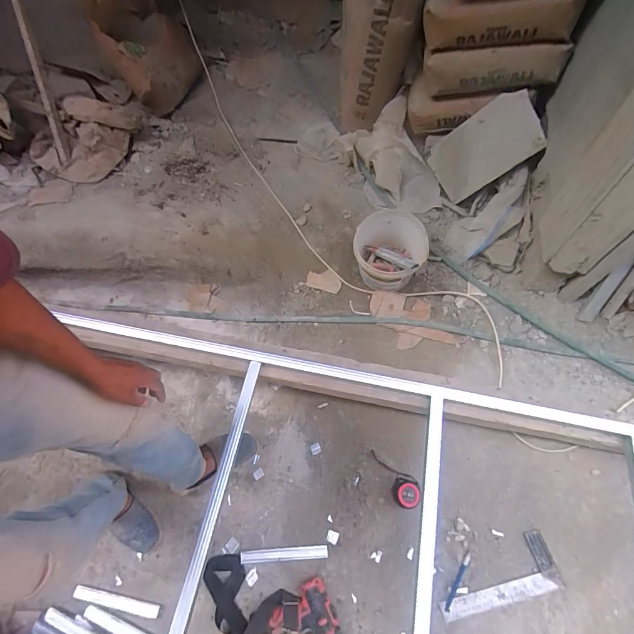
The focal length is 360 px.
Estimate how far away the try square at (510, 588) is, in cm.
89.2
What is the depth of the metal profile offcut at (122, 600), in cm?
90.5
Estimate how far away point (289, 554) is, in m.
0.925
